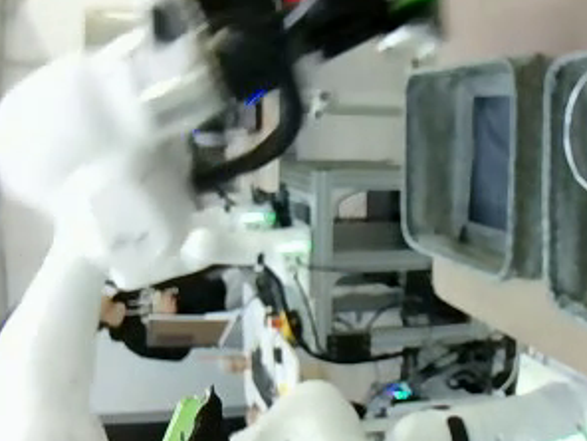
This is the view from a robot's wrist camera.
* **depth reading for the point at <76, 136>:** 52 centimeters
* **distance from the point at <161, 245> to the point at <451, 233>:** 48 centimeters
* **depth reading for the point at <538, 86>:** 64 centimeters
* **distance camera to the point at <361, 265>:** 224 centimeters
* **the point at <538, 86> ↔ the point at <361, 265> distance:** 162 centimeters
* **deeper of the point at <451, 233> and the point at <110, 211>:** The point at <451, 233>
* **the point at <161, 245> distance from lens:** 57 centimeters
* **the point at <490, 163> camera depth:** 85 centimeters
